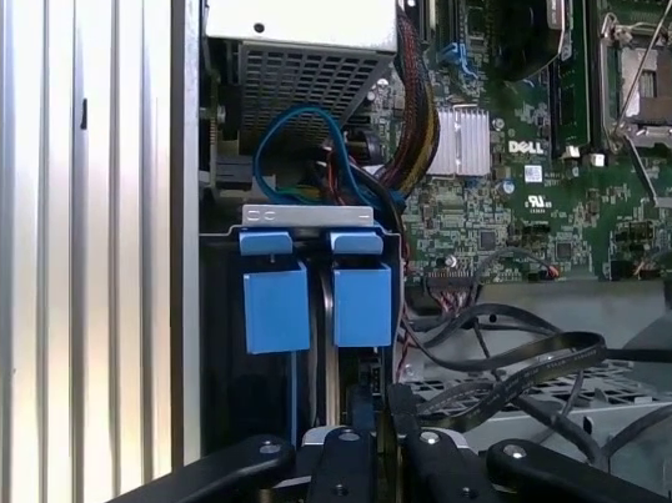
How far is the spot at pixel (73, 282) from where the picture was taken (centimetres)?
Somewhere near 29.6 cm.
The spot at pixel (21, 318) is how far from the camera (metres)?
Depth: 0.289 m.
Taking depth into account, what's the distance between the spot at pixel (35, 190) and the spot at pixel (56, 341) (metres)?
Just about 0.091 m.
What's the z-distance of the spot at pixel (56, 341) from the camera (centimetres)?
It's about 29.3 cm away.
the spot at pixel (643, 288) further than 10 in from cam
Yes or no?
yes
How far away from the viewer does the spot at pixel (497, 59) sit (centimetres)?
32.3 cm, roughly.
